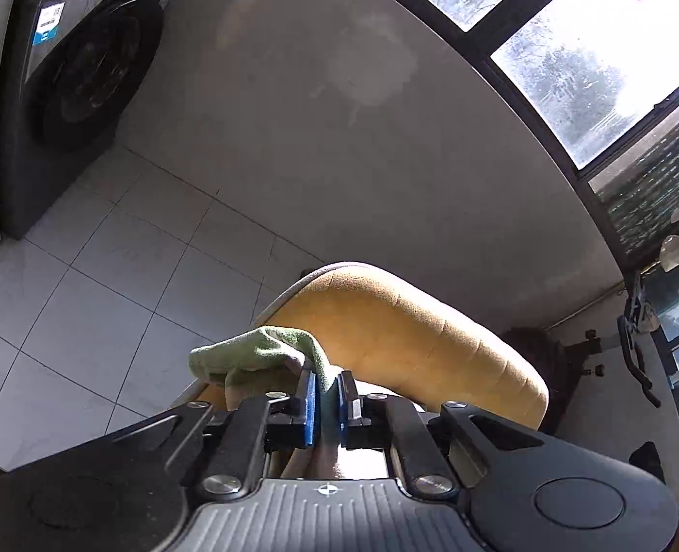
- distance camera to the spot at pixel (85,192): 0.99 m
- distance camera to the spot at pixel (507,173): 1.30 m
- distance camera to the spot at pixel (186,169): 1.37 m
